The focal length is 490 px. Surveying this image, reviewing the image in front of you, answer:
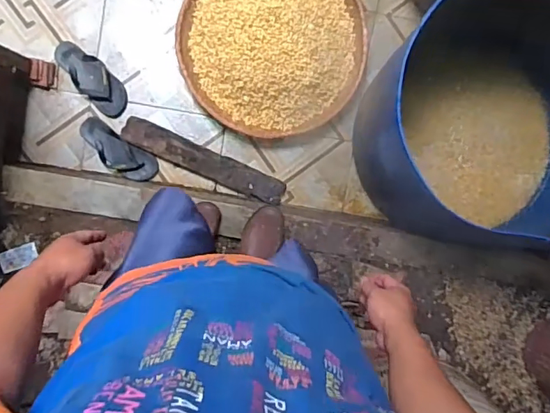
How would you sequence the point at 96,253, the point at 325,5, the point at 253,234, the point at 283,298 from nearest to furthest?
1. the point at 283,298
2. the point at 96,253
3. the point at 253,234
4. the point at 325,5

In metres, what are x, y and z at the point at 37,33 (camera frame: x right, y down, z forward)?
(-0.689, -0.502, 1.408)

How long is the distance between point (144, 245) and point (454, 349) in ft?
3.360

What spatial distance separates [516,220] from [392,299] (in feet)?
3.089

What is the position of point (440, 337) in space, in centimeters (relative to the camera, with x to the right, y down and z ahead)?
(47.4, 37.3, 138.8)

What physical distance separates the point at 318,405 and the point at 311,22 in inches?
46.86

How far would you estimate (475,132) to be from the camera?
4.719ft

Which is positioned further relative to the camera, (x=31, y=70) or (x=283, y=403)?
(x=31, y=70)

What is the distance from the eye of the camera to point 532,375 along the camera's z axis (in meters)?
1.403

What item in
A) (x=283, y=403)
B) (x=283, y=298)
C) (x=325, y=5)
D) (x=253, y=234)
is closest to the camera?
(x=283, y=403)

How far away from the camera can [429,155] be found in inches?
55.85

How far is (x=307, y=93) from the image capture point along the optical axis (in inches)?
54.90

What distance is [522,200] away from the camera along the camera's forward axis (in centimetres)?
143.8

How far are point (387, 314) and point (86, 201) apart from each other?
958 mm

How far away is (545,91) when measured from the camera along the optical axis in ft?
4.329

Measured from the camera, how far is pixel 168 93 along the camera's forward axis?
145.3cm

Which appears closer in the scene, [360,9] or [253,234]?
[253,234]

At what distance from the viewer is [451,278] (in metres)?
1.378

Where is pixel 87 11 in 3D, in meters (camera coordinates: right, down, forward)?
(-0.548, -0.569, 1.419)

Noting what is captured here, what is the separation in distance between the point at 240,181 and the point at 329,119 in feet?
1.071

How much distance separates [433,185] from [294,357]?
1.156 m

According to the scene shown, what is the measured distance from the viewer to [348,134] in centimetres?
148.5

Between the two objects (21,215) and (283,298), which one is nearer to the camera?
(283,298)
